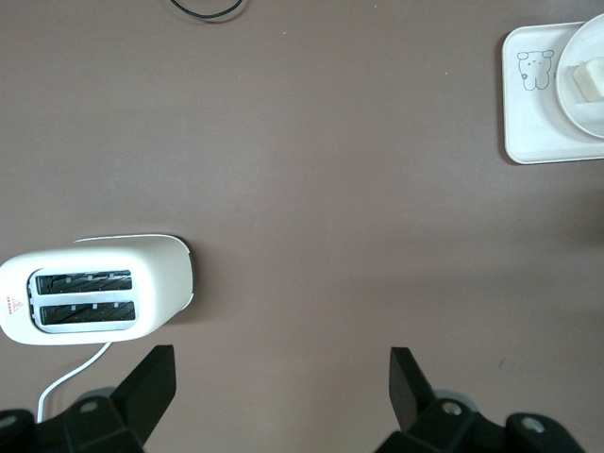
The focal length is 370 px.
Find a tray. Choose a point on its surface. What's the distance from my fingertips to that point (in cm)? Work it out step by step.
Where the fingertips would meet: pixel (282, 368), depth ~ 16.4 cm
Tray: pixel (542, 136), depth ~ 61.0 cm
Ahead = object depth - fingertip depth = 61.0 - 16.4 = 44.6 cm
Right of the fingertips ~ 41.0 cm
Down from the fingertips ~ -22.1 cm
Total distance = sqrt(ahead**2 + right**2 + down**2) = sqrt(44.6**2 + 41.0**2 + (-22.1)**2) = 64.5 cm
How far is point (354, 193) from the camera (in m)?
0.624
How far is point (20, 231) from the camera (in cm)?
63.3
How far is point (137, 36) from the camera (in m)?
0.607
